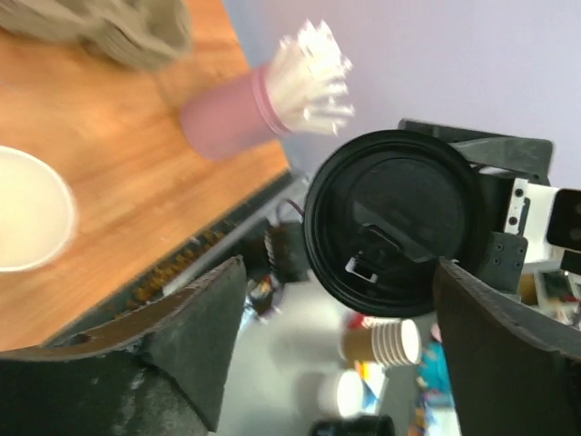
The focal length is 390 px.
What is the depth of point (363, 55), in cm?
73.1
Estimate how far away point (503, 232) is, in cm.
27.3
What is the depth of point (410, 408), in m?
1.160
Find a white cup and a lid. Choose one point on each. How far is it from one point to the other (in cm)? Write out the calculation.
White cup: pixel (14, 206), depth ≈ 28.4 cm
Lid: pixel (396, 213), depth ≈ 20.0 cm
Difference in the image plane ≈ 26.8 cm
Depth difference = 28.4 - 20.0 = 8.4 cm
Distance = √(difference in the image plane² + depth difference²) = √(26.8² + 8.4²) = 28.1 cm
